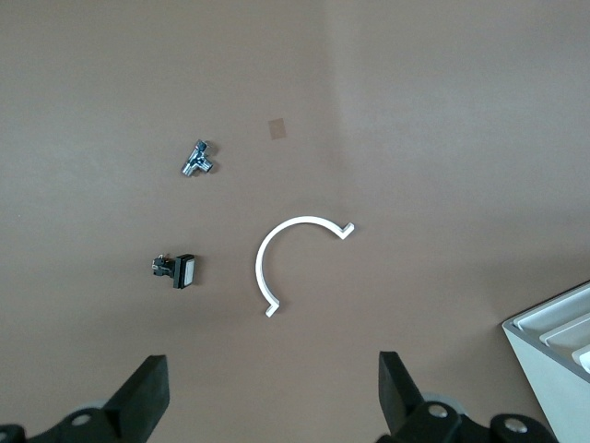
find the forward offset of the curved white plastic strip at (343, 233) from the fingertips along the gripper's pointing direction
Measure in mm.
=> 397 mm
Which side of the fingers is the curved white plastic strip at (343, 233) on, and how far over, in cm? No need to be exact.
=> 8 cm to the right
